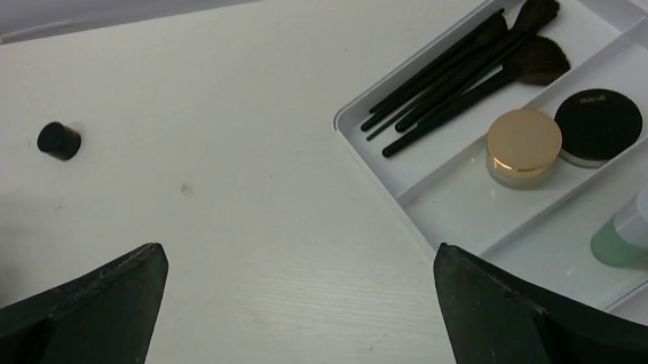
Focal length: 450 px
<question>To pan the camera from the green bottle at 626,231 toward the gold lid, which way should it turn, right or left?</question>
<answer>left</answer>
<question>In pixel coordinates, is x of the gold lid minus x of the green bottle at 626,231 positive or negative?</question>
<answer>negative</answer>
